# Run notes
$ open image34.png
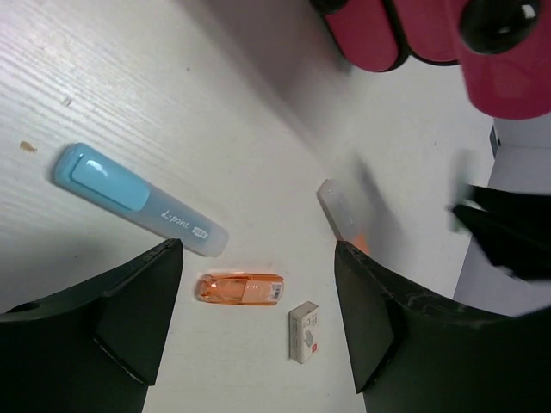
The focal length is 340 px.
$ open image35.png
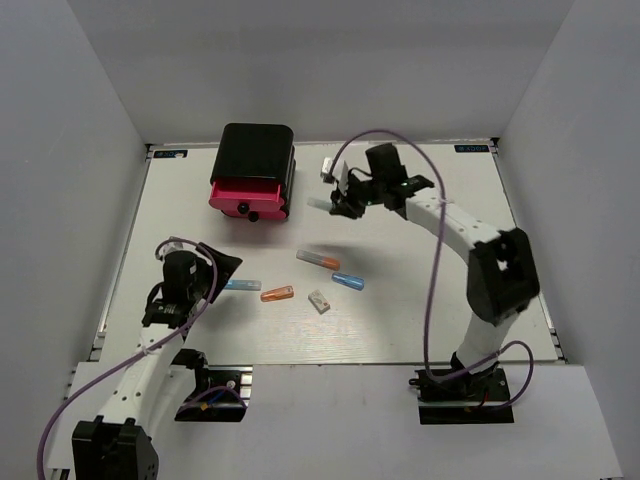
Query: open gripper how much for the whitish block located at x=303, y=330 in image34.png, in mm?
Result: Close to 30 millimeters.
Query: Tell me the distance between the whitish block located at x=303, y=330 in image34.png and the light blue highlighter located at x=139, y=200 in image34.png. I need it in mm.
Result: 216 millimeters
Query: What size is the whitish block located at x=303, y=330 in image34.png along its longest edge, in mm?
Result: close to 61 millimeters
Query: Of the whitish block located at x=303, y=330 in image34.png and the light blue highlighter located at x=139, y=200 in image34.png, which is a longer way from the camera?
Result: The whitish block is further.
